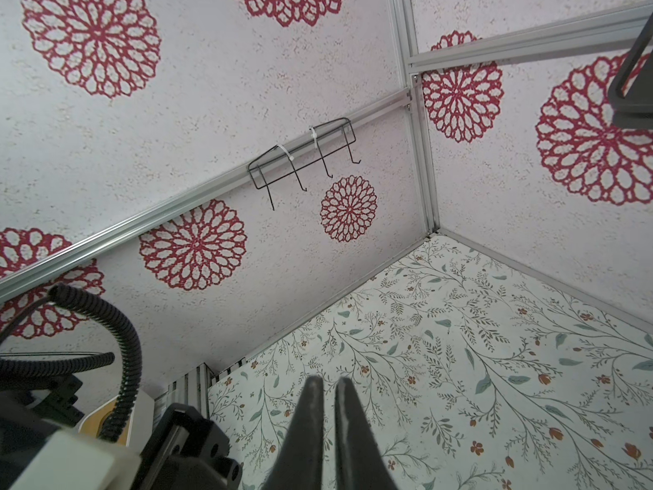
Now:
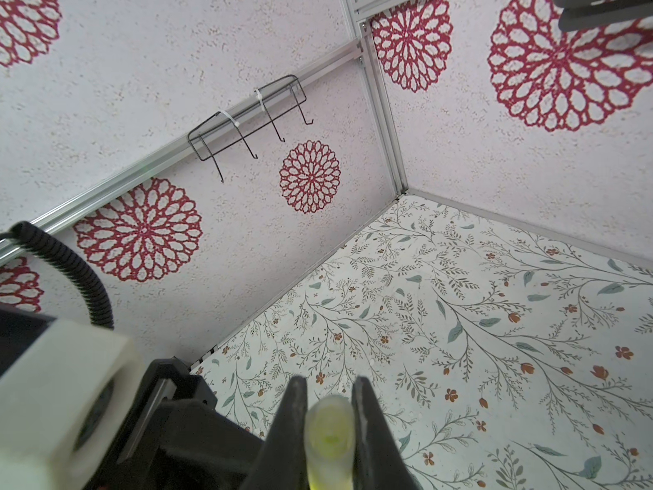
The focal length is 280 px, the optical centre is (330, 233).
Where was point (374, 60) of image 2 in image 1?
[421, 107]
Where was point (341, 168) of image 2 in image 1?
[378, 202]
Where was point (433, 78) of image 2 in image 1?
[478, 134]
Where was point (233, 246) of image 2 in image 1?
[271, 266]
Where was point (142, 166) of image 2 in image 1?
[205, 189]
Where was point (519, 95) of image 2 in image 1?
[564, 163]
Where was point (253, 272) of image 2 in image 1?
[285, 292]
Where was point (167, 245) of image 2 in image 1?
[214, 259]
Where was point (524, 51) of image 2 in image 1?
[573, 126]
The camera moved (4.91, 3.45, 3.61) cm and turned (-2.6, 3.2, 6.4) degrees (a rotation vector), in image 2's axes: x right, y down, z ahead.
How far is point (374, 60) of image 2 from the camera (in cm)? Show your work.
Match in image 1: (421, 107)
Lens distortion: small, but non-square pixels can throw off triangulation
Depth by eye ≈ 65.7 cm
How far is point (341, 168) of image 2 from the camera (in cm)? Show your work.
Match in image 1: (378, 202)
Lens distortion: small
Corrected for the turn = (378, 202) rotated by (2.6, -3.2, -6.4) degrees = (358, 185)
Shift in x = 358 - 341 = 17 px
Pixels from centre = 358 - 330 = 28 px
Depth = (focal length * move right - pixels from centre * move ahead) / shift = (280 * 4.91 - 28 * 3.61) / 17 = (1374.8 - 101.08) / 17 = 1273.72 / 17 = 74.9 cm
